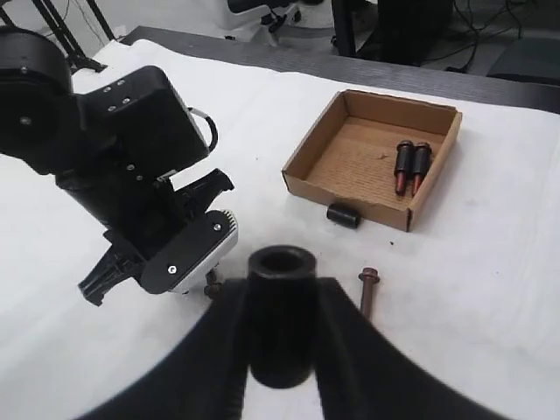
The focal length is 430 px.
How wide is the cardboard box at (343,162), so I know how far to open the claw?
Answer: 0.158 metres or so.
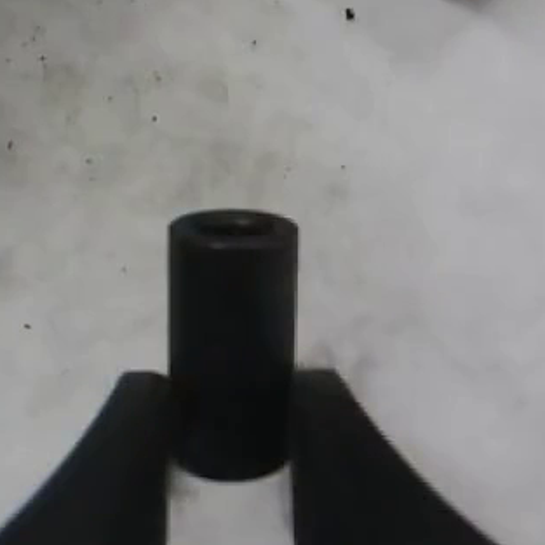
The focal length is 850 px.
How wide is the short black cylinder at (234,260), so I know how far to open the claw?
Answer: 0.017 metres or so.
